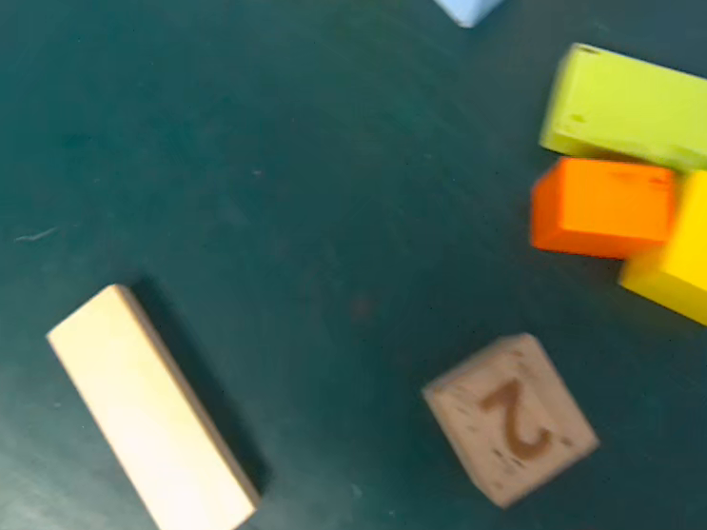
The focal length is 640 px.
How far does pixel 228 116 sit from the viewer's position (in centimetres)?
21.5

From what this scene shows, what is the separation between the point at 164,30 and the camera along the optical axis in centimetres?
21.9

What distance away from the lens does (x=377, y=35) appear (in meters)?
0.222

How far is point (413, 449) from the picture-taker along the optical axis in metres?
0.201

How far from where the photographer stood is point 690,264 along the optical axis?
0.603ft

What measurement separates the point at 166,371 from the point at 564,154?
14.3 cm

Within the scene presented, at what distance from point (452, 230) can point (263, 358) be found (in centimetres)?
7.2

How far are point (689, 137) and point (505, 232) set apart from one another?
0.196 feet

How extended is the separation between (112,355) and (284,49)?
0.112m

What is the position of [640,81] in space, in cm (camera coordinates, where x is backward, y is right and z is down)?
(-20.6, 8.8, -5.4)

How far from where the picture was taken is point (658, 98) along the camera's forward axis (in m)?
0.206

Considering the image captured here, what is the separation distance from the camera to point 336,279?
0.682 feet

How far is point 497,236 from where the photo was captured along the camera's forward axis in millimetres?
212

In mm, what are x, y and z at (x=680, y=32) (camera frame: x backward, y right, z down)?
(-226, 110, -75)

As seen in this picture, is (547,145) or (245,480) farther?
(547,145)

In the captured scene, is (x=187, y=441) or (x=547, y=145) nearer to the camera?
(x=187, y=441)

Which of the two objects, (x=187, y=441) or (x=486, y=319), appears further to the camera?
(x=486, y=319)

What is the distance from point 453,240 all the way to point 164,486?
113 mm

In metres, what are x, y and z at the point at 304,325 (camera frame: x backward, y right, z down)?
(-0.205, -0.016, 0.017)

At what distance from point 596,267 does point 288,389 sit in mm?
103

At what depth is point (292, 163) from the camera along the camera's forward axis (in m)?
0.213
